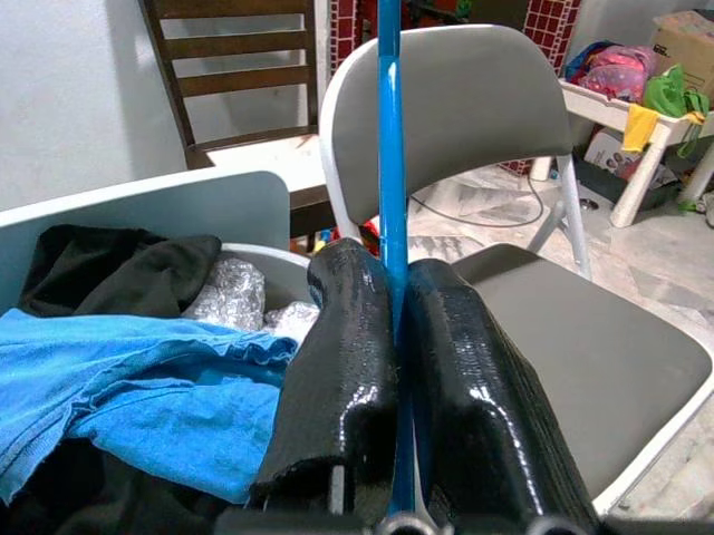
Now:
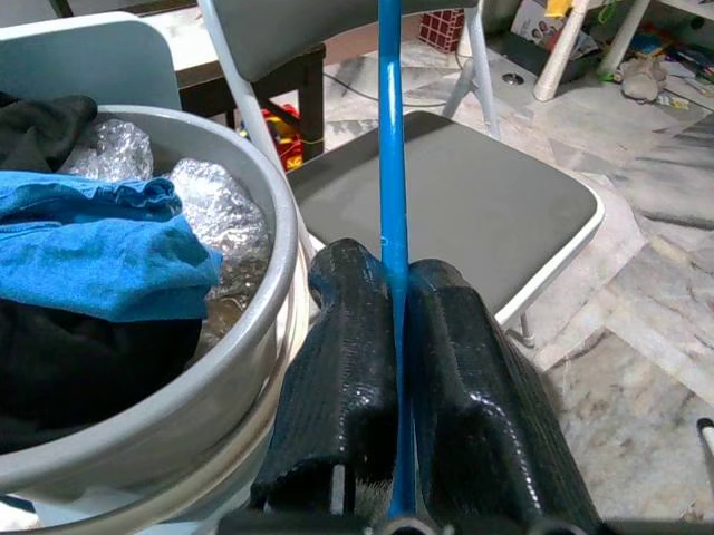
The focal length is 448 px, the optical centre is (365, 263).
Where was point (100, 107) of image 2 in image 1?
[224, 245]
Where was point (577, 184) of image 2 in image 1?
[680, 334]
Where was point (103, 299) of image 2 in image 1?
[229, 479]
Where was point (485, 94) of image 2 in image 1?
[577, 234]
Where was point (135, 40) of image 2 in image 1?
[261, 188]
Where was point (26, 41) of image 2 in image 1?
[173, 188]
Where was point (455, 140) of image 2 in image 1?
[544, 278]
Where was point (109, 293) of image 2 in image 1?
[236, 473]
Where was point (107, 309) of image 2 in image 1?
[232, 490]
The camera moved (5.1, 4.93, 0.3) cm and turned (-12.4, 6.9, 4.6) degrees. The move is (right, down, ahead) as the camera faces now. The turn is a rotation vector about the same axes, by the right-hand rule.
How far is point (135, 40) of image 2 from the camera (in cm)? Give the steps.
In image 1: (261, 188)
Lens distortion: small
Corrected for the turn = (261, 188) rotated by (12.4, -6.9, -4.6) degrees = (183, 90)
Shift in y = 90 - 40 = 50 px
Pixels from centre = 90 - 263 = -173 px
Depth = (focal length * move down - pixels from centre * move ahead) / shift = (448 * 4.93 - (-173) * 0.3) / 50 = (2208.64 - (-51.9)) / 50 = 2260.54 / 50 = 45.2 cm
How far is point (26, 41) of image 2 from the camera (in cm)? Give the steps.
In image 1: (173, 188)
Lens distortion: too large to triangulate
Estimated depth ~ 39.0 cm
